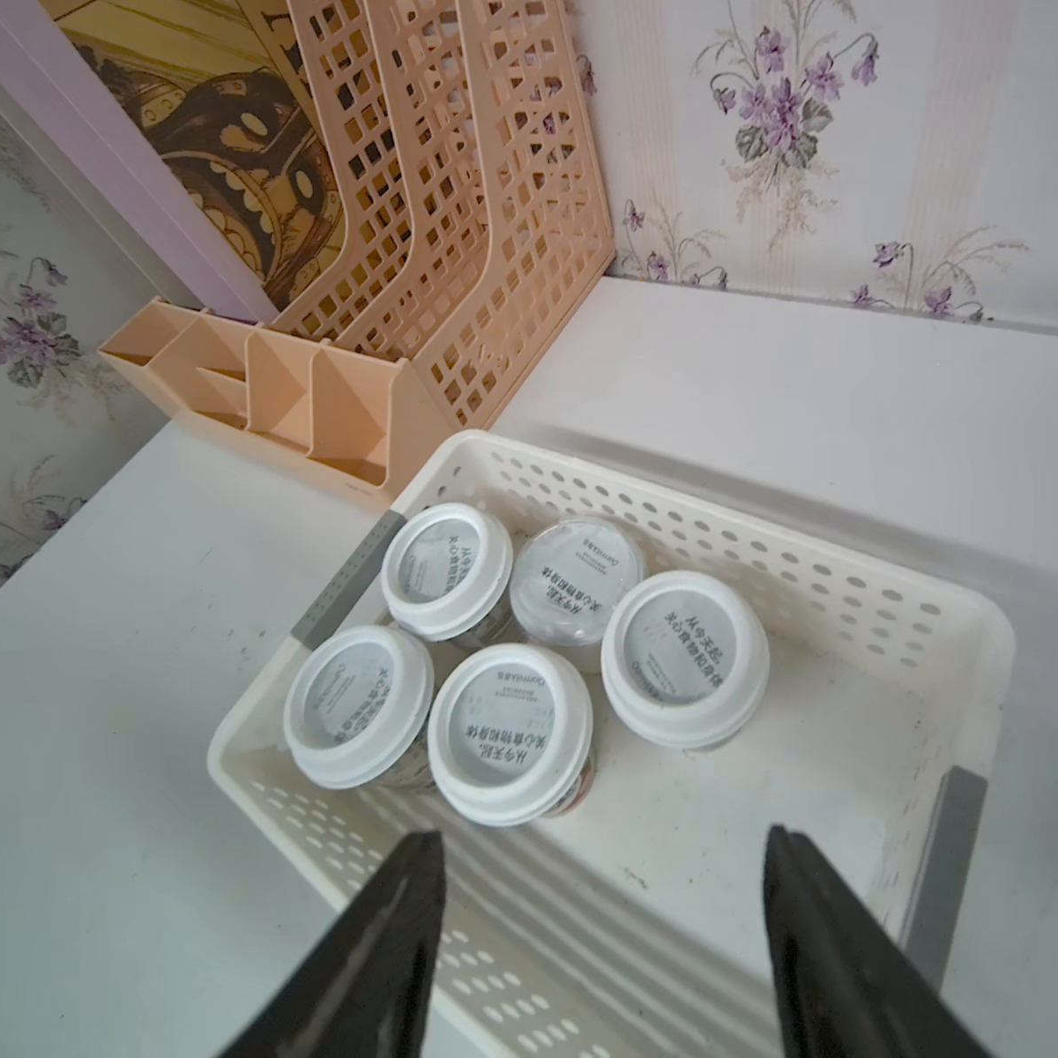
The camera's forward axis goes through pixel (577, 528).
[request] so where's the yogurt cup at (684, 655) relative to the camera? x, y, z please, in cm, axes x right, y down, z forward.
[reply] (3.9, 5.2, 25.5)
